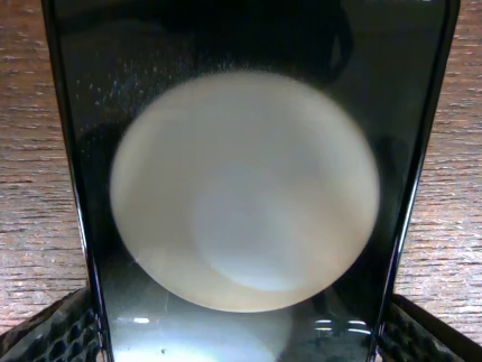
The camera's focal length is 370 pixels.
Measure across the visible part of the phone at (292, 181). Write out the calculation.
Real size: about 7.1 cm
Opposite edges: (73, 181), (417, 181)
Size in pixels = 417 - 73 = 344 px
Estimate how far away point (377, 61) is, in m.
0.07
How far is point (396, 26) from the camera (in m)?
0.06
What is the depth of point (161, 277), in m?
0.08
